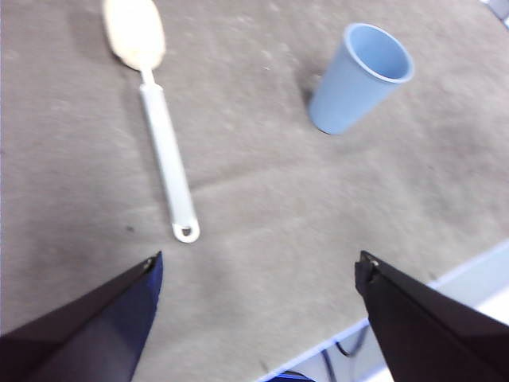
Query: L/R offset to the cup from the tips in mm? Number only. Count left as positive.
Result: -95
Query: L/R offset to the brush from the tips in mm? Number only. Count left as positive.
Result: +95
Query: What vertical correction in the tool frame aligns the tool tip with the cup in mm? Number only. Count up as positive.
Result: +51
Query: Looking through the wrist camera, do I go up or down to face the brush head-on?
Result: up
